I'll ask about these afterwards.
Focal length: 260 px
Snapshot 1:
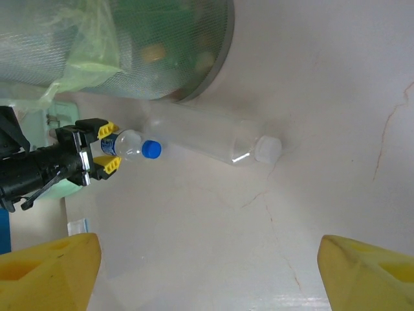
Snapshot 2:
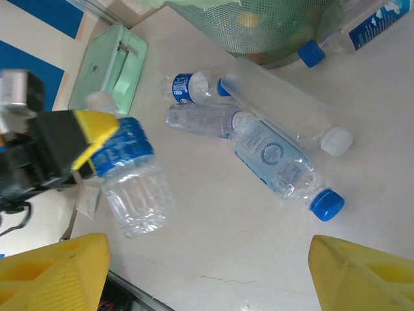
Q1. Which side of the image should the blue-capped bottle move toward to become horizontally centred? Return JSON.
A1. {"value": "left"}

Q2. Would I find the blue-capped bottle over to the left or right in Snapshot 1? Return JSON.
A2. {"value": "left"}

